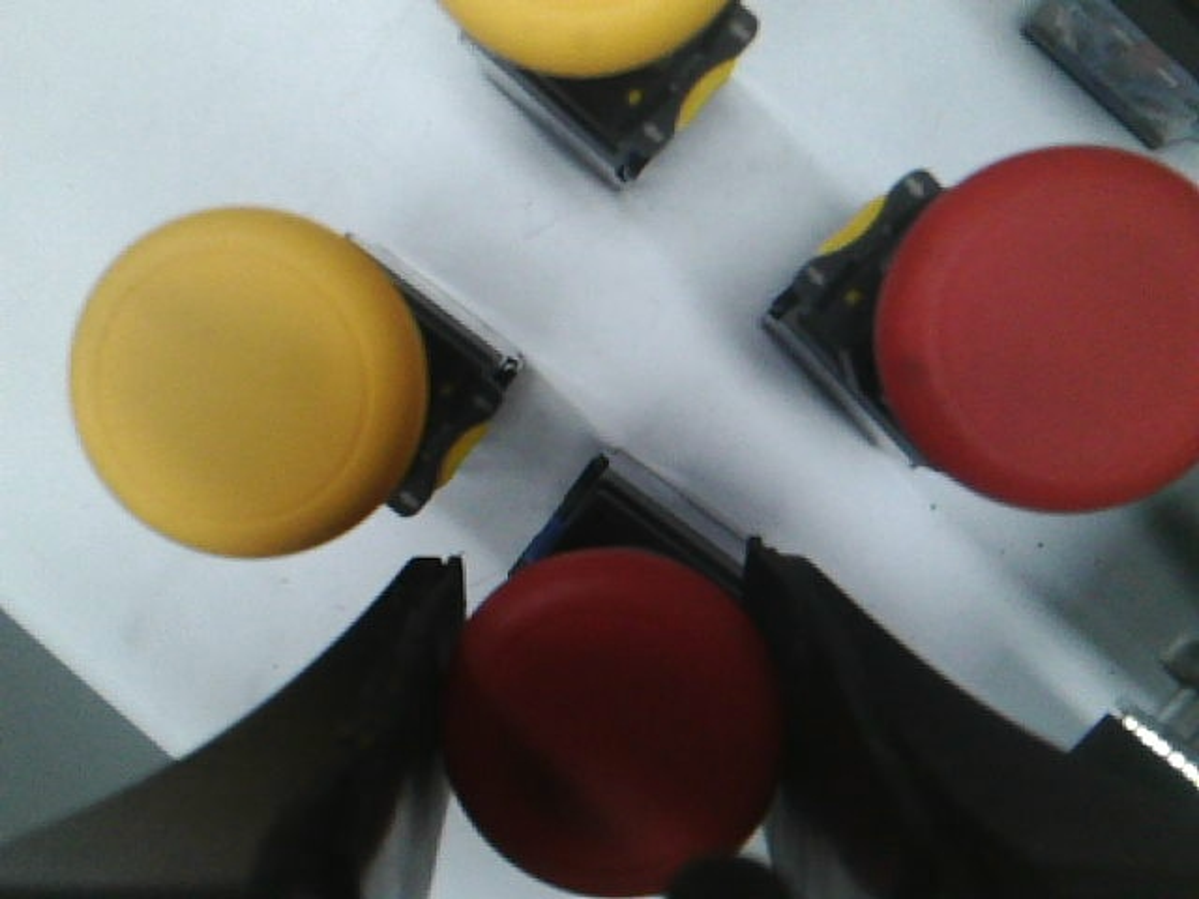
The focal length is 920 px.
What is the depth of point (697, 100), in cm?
13.2
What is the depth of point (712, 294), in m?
0.169
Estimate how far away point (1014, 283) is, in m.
0.094
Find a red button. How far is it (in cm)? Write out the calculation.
Location: (1038, 328)
Endpoints: (1036, 152), (1036, 506)
Size in the image = 506 - 152 = 354 px
True size ≈ 3.6 cm
Distance from the camera = focal length * true size / size in the image = 920 * 3.6 / 354 = 9.4 cm
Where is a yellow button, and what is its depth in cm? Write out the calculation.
Location: (251, 369)
Endpoints: (72, 382), (426, 382)
Size in the image = 426 - 72 = 354 px
True size ≈ 3.7 cm
Distance from the camera = focal length * true size / size in the image = 920 * 3.7 / 354 = 9.6 cm
